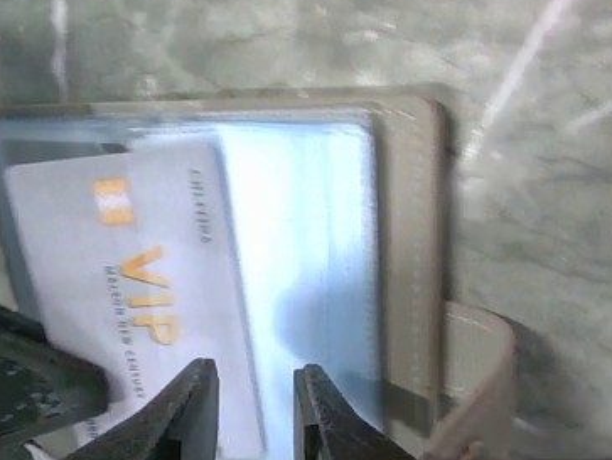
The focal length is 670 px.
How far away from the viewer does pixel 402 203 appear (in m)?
0.136

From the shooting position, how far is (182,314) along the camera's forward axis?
0.165m

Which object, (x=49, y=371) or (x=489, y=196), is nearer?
(x=489, y=196)

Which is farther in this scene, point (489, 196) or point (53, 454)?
point (53, 454)

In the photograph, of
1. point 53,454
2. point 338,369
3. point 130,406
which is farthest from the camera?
point 53,454

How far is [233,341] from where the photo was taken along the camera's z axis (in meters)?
0.164

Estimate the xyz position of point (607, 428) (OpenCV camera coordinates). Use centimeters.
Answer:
(5.7, 3.8, 12.4)

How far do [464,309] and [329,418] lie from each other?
0.146 ft

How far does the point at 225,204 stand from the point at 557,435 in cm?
8.6

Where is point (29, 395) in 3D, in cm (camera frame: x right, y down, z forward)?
(-7.2, 4.3, 16.6)

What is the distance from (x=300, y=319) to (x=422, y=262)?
0.111ft

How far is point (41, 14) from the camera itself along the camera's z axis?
0.620ft

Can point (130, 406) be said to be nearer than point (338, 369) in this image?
No

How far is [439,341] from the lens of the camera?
139 millimetres

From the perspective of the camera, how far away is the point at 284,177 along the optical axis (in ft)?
0.478

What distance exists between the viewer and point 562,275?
0.122 meters

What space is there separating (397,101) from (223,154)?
0.041 m

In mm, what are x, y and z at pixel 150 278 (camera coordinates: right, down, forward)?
(-39, 12, 164)

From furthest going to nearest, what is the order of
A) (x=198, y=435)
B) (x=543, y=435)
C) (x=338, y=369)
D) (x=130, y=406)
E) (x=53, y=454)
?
(x=53, y=454)
(x=130, y=406)
(x=338, y=369)
(x=543, y=435)
(x=198, y=435)

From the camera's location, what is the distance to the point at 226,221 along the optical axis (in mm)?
155

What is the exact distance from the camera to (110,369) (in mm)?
173

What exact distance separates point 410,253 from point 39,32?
127 millimetres

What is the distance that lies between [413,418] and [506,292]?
0.037m
